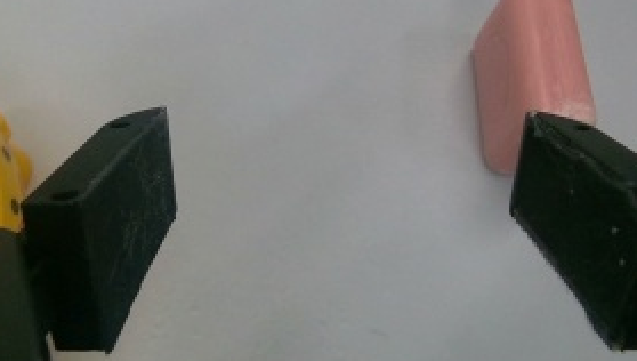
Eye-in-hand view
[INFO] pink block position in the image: (530, 69)
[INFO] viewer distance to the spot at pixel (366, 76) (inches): 9.9
